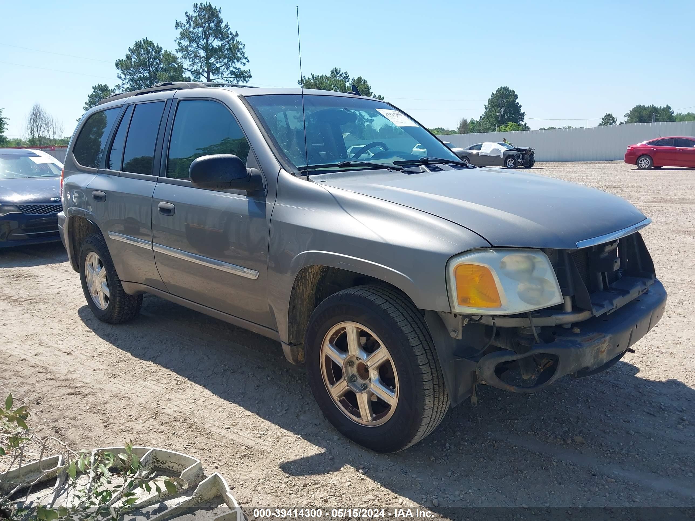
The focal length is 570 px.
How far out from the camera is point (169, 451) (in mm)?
2799

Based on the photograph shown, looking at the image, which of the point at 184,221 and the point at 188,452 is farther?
the point at 184,221

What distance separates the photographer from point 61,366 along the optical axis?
418 cm

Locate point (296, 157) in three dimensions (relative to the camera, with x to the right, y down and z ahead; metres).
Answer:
(-0.30, -0.62, 3.40)

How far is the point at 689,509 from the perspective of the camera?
8.12 feet

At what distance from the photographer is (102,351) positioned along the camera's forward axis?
4.46 metres

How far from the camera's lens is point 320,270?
3146 millimetres

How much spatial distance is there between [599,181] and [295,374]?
54.4 ft

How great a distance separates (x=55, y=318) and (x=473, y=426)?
13.4 ft

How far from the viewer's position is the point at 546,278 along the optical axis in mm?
2525

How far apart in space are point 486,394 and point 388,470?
104cm

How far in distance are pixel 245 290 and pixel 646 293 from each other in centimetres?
229

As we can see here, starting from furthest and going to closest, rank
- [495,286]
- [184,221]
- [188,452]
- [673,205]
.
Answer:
1. [673,205]
2. [184,221]
3. [188,452]
4. [495,286]

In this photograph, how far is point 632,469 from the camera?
9.11ft

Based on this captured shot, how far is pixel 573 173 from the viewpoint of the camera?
22.6 meters

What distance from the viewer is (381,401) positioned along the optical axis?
297 centimetres

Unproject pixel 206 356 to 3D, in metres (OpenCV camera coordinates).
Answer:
(-1.06, 0.72, 4.29)

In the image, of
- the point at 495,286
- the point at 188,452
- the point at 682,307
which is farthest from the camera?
the point at 682,307

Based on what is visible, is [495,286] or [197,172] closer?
[495,286]

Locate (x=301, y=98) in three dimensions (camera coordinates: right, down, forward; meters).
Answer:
(-0.30, -1.08, 3.78)

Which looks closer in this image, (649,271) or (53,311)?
(649,271)

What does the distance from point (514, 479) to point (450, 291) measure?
3.28 ft

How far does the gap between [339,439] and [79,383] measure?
1.94m
